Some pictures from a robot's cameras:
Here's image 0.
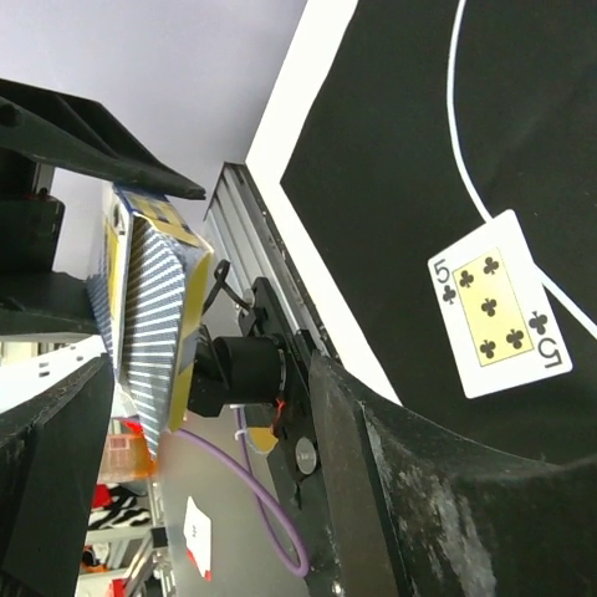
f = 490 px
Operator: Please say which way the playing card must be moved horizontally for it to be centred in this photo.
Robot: left
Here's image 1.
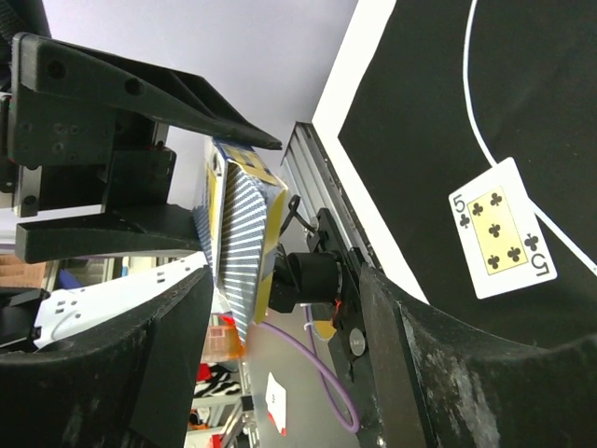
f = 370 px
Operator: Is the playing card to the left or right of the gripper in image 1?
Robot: right
